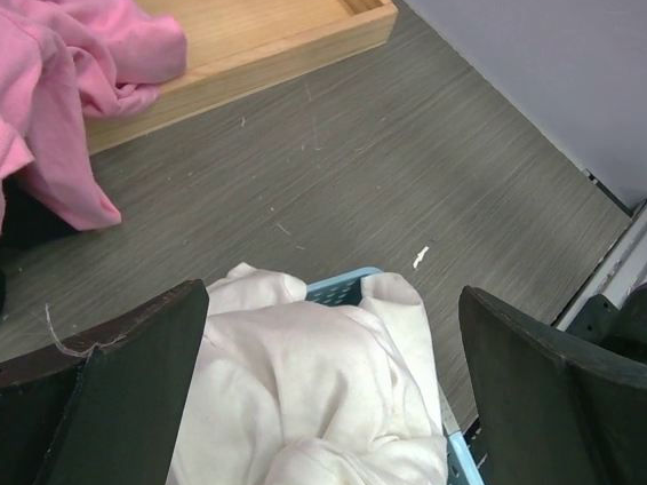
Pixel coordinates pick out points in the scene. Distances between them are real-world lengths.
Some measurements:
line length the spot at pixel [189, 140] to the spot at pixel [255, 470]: 13.9 in
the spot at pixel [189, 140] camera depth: 19.0 in
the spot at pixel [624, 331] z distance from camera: 14.1 in
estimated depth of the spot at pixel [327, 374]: 9.6 in
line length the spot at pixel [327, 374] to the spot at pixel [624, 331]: 10.7 in
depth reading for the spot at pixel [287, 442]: 9.4 in
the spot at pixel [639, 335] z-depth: 13.7 in
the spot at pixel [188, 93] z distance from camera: 18.1 in
